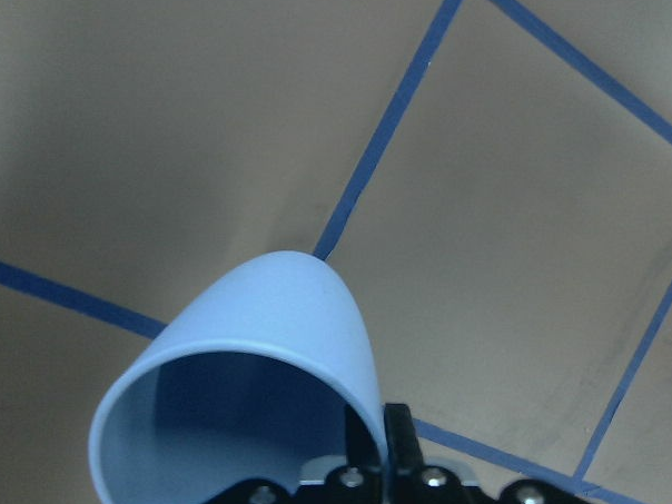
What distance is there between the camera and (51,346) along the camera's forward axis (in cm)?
24.1

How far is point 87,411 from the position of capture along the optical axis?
0.251 m

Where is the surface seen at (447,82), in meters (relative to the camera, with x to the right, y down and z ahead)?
(0.060, -0.090, 0.274)

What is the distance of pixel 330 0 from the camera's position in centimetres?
25.0

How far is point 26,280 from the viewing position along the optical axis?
0.233m

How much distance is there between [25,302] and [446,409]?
0.233 meters

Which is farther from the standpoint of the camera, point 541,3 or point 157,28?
point 541,3

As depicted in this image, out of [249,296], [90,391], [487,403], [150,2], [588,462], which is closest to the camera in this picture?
[249,296]

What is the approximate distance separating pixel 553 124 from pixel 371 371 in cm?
21.0

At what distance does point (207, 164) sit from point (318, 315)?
121mm

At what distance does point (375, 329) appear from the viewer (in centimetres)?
28.7

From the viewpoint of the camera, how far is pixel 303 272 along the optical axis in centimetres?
19.6

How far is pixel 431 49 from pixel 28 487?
29.7cm

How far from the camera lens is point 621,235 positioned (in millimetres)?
325

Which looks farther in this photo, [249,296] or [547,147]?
[547,147]

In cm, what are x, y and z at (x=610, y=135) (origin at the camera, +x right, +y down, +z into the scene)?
(16.5, -7.1, 30.9)

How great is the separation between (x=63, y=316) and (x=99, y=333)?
17 millimetres

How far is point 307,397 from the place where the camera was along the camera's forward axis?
0.208 metres

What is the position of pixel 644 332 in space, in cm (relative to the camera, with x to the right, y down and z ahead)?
(20.9, 5.4, 34.6)

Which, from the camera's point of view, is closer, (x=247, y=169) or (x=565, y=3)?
(x=247, y=169)

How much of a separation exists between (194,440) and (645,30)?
329 millimetres

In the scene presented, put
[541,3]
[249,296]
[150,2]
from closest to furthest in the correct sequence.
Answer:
[249,296]
[150,2]
[541,3]

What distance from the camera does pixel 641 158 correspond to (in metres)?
0.319
